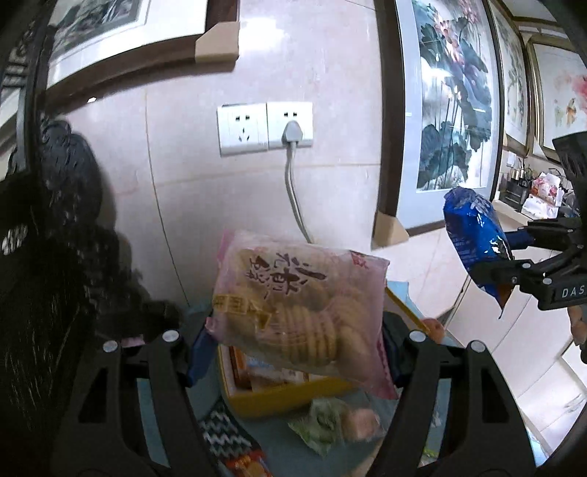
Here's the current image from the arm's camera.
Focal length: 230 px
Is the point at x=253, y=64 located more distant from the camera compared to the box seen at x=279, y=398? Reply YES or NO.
YES
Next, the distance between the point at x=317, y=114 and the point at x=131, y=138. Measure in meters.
0.342m
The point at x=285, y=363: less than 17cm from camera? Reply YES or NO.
YES
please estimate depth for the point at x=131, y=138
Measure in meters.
0.289m
